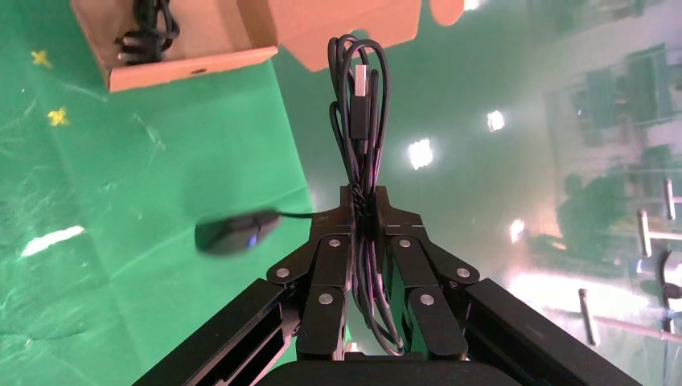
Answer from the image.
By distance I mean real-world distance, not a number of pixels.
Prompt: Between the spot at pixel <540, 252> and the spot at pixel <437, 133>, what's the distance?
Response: The actual distance between the spot at pixel <540, 252> and the spot at pixel <437, 133> is close to 632 mm.

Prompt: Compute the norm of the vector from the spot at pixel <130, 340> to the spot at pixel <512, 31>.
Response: Between the spot at pixel <130, 340> and the spot at pixel <512, 31>, the distance is 1117 mm.

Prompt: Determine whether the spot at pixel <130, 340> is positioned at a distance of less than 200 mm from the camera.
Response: no

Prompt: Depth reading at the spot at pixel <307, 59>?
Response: The image puts the spot at pixel <307, 59> at a depth of 489 mm.

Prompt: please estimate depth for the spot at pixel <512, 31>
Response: In this image, the depth of the spot at pixel <512, 31> is roughly 980 mm.

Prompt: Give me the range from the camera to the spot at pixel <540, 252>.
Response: The camera is separated from the spot at pixel <540, 252> by 1088 mm.

